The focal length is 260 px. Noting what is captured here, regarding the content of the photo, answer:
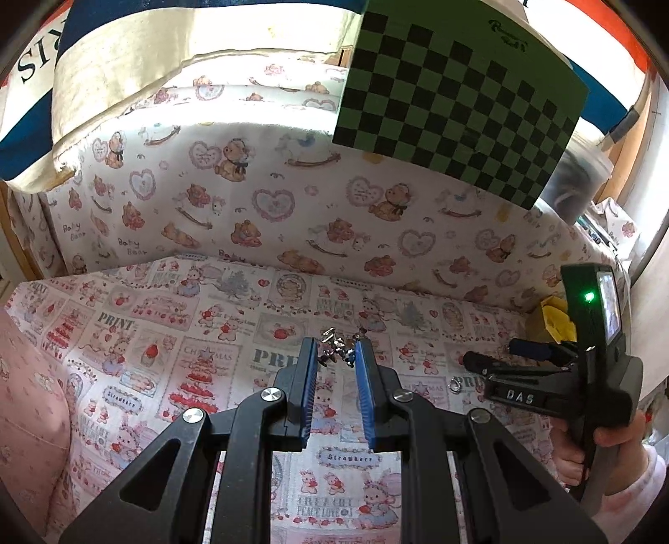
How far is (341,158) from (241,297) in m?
0.142

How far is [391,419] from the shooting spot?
0.227 feet

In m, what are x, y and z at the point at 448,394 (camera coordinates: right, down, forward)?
(0.099, 0.099, 0.189)

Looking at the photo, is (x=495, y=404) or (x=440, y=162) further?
(x=495, y=404)

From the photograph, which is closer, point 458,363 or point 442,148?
point 442,148

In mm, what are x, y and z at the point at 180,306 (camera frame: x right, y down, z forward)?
(-135, 24, 198)

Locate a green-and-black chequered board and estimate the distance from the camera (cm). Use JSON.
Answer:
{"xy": [460, 96], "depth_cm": 11.1}

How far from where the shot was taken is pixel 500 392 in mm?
142

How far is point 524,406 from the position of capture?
122 millimetres

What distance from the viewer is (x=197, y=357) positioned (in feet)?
0.554

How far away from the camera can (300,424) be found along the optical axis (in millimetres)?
69

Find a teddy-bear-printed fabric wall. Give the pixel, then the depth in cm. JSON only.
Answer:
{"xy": [293, 209], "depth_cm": 20.3}

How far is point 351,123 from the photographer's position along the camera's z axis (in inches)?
5.26

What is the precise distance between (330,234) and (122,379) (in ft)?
0.705

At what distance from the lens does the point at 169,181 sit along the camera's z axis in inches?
7.03

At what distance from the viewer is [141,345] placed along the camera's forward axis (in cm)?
16.3

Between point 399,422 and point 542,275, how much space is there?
30.0 cm

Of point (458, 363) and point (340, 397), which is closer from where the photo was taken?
point (340, 397)

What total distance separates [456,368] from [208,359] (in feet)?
0.702

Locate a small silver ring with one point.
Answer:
(455, 385)
